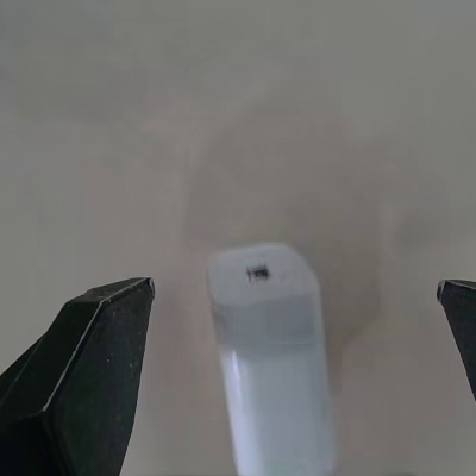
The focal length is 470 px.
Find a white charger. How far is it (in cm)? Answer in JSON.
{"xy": [269, 362], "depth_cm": 10.8}
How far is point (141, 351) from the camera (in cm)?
9.5
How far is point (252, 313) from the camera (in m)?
0.104
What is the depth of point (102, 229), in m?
0.120
